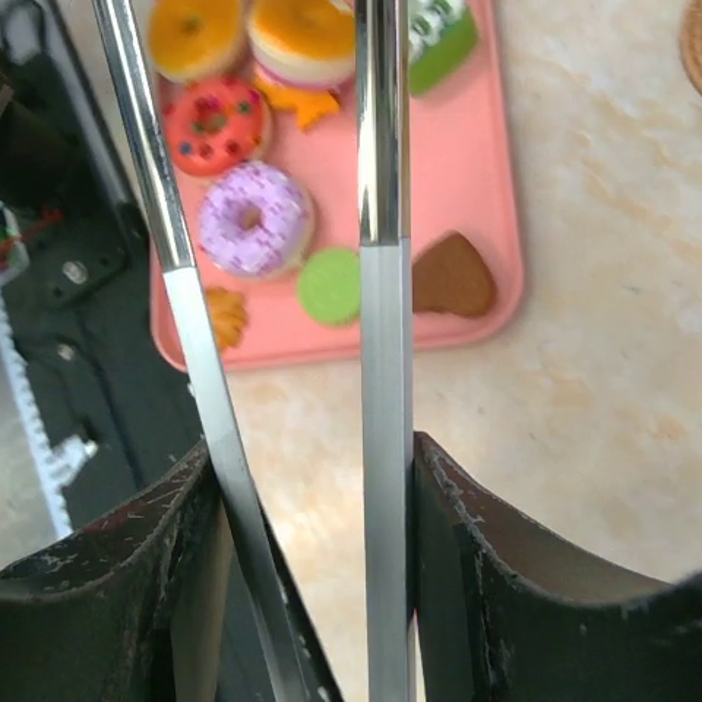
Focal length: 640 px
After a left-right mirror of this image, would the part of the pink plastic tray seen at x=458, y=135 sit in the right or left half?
left
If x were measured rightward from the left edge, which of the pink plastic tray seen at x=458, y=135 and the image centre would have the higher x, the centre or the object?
the object
